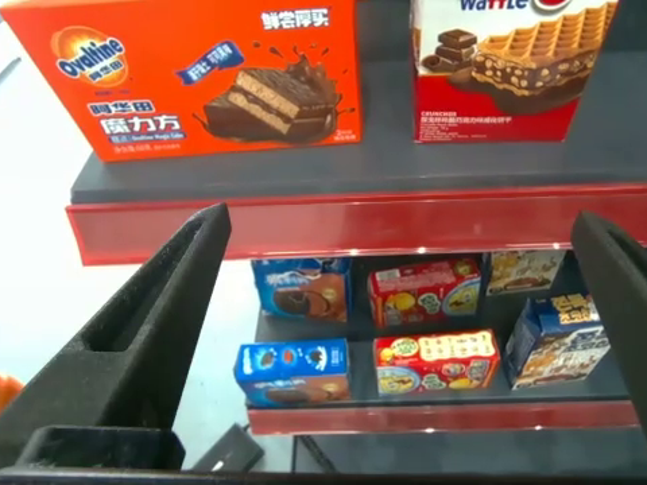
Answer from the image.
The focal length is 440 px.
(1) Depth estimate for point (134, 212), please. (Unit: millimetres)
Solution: 268 mm
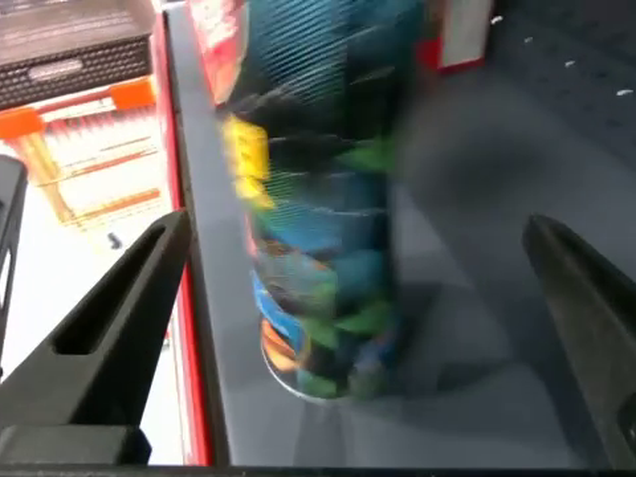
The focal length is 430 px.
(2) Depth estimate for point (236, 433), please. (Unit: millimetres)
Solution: 195 mm
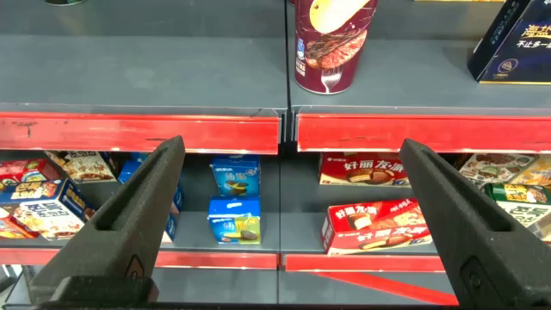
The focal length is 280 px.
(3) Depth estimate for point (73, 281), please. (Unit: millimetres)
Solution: 60 mm
